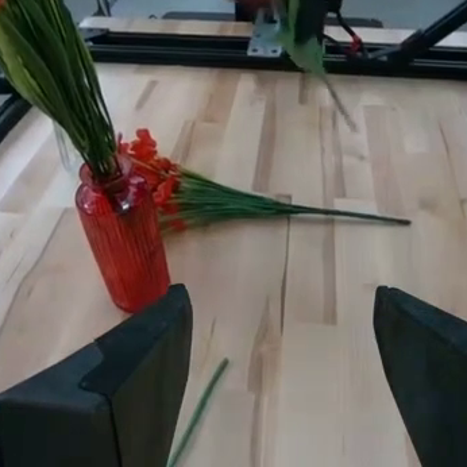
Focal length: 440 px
Ignoring sideways offset, the red vase is ahead of the fingertips along the tool axis by 18.3 cm.
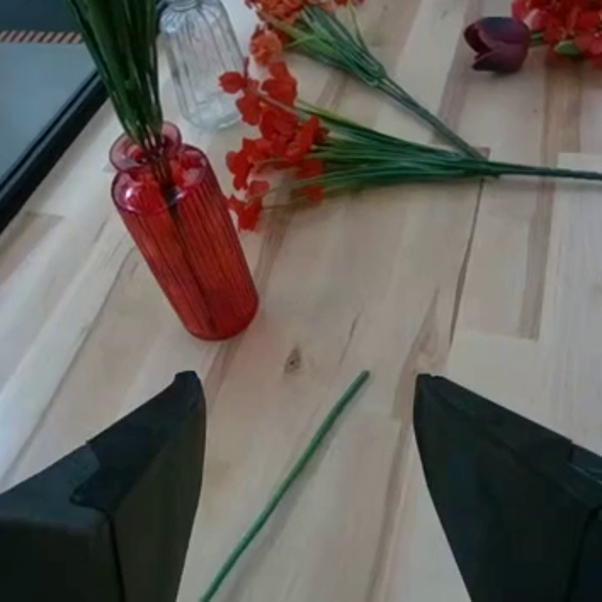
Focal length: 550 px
Ignoring sideways offset, the green stem at pixel 364,374 is ahead of the fingertips along the tool axis by 17.8 cm.
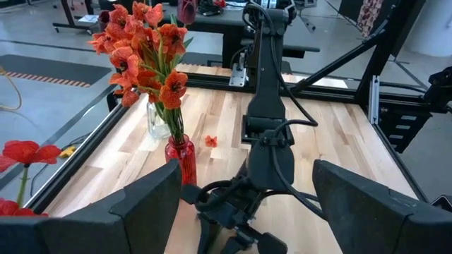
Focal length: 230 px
Ignoring sideways offset, the red vase at pixel 178,151 is ahead of the fingertips along the tool axis by 25.2 cm.
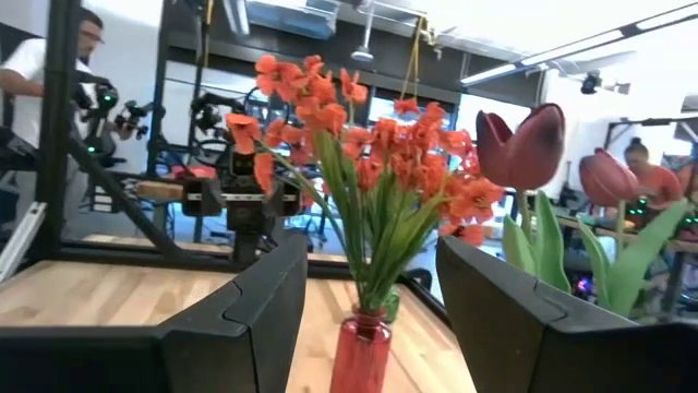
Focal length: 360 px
Ignoring sideways offset, the maroon tulip at pixel 519,156 is ahead of the fingertips along the tool axis by 8.0 cm.
